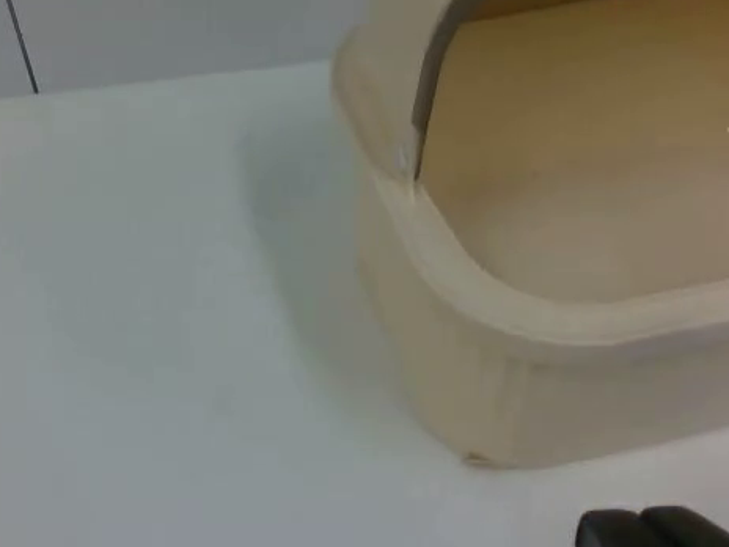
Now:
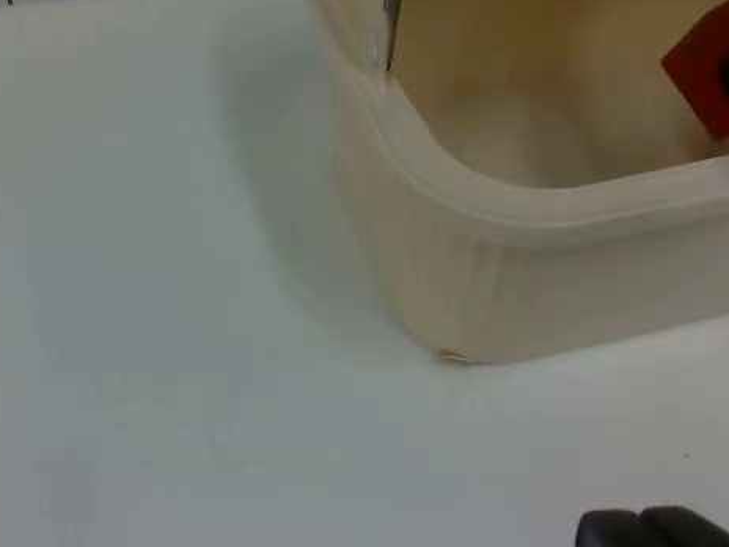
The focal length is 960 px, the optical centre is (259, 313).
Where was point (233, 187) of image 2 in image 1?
[256, 280]
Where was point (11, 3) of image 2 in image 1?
[38, 92]
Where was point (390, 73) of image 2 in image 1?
[418, 181]
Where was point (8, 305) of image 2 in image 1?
[29, 399]
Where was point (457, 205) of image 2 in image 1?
[487, 319]
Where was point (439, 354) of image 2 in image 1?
[464, 457]
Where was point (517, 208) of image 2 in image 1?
[547, 323]
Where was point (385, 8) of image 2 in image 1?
[414, 122]
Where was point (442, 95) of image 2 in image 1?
[464, 189]
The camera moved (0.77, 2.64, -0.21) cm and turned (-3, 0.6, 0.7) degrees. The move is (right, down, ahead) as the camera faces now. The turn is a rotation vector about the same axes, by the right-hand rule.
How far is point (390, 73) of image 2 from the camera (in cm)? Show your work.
Match in image 1: (418, 181)
Lens distortion: small
With the camera's turn undone = (418, 181) rotated by (3, -0.6, -0.7) degrees = (407, 128)
Disparity in y = 128 - 73 = 55 px
Pixels from centre = 128 - 313 = -185 px
Depth = (focal length × move down - pixels from centre × move ahead) / disparity = (960 × 2.64 - (-185) × (-0.21)) / 55 = (2534.4 - 38.85) / 55 = 2495.55 / 55 = 45.4 cm
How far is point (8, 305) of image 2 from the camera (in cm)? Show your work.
Match in image 1: (29, 399)
Lens distortion: small
With the camera's turn undone = (29, 399) rotated by (3, -0.6, -0.7) degrees = (20, 352)
Disparity in y = 352 - 305 = 47 px
Pixels from centre = 352 - 313 = 39 px
Depth = (focal length × move down - pixels from centre × move ahead) / disparity = (960 × 2.64 - 39 × (-0.21)) / 47 = (2534.4 - (-8.19)) / 47 = 2542.59 / 47 = 54.1 cm
